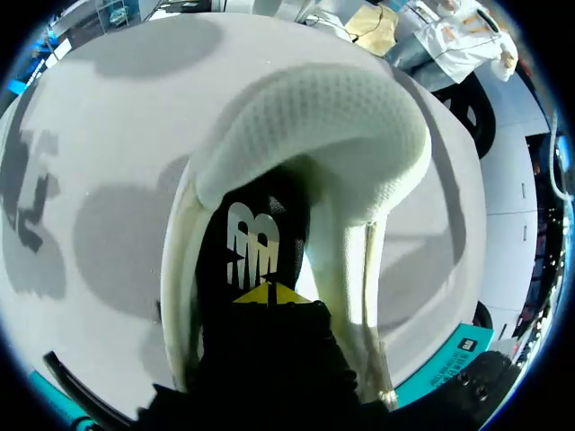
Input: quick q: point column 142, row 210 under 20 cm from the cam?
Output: yes
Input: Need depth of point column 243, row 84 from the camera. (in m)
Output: 0.141 m
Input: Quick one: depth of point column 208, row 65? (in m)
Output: 0.131 m
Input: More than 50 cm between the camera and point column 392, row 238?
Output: no
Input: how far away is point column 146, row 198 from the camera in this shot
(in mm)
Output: 115 mm
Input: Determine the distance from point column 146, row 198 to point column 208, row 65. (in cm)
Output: 13.5 cm
